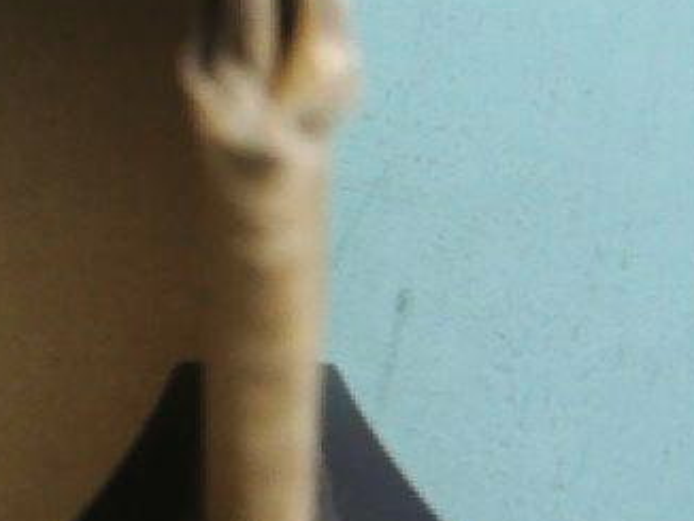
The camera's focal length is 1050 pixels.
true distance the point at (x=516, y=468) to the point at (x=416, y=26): 0.18m
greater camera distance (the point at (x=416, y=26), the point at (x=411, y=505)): The point at (x=416, y=26)
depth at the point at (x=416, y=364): 0.41m
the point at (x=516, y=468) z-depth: 0.41m
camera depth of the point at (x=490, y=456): 0.41m
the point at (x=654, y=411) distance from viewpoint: 0.42m
